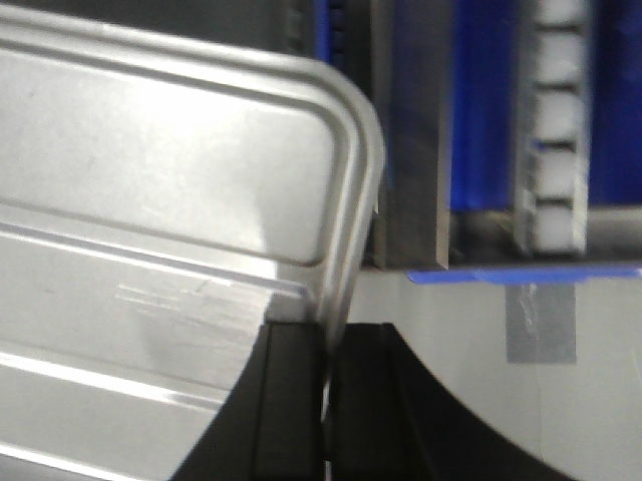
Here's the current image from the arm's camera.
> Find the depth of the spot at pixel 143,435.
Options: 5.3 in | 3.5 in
5.3 in
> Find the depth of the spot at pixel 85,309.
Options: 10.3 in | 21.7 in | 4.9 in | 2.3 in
4.9 in
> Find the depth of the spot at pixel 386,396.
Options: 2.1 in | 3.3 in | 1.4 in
3.3 in
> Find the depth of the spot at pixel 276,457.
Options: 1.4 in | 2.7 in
2.7 in
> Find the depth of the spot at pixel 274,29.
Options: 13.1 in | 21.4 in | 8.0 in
13.1 in
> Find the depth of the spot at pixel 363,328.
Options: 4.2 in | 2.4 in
4.2 in
